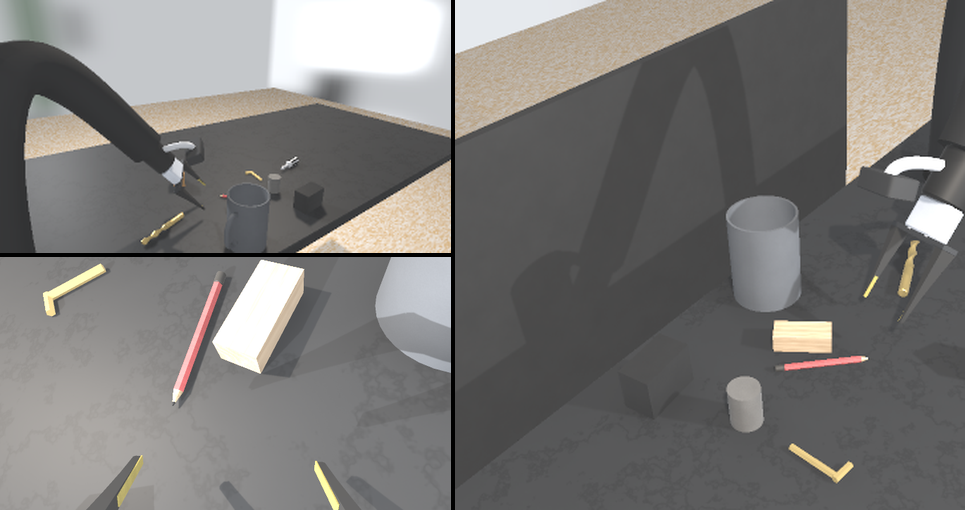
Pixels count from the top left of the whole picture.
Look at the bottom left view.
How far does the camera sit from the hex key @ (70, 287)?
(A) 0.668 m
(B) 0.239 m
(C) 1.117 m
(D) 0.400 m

(B) 0.239 m

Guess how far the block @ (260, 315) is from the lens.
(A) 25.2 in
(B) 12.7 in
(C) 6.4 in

(C) 6.4 in

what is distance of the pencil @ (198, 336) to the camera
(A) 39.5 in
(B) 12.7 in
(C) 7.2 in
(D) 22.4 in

(C) 7.2 in

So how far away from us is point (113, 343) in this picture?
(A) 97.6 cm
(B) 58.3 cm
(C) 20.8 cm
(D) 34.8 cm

(C) 20.8 cm

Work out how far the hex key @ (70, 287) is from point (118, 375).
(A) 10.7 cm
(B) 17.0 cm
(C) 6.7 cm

(A) 10.7 cm

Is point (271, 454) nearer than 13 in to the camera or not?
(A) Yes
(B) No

(A) Yes

